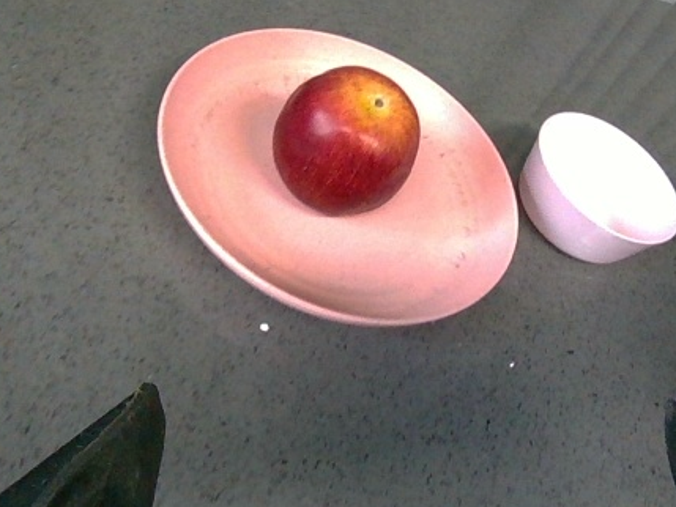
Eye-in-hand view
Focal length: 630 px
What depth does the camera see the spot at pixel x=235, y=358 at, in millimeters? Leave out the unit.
296
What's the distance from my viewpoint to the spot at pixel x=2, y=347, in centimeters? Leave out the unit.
26.1
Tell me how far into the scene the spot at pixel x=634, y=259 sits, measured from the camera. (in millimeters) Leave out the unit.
453
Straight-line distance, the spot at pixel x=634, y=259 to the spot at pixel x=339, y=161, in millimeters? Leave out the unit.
255
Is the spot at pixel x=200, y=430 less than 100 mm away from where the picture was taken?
No.
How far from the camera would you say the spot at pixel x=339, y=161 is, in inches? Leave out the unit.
12.8
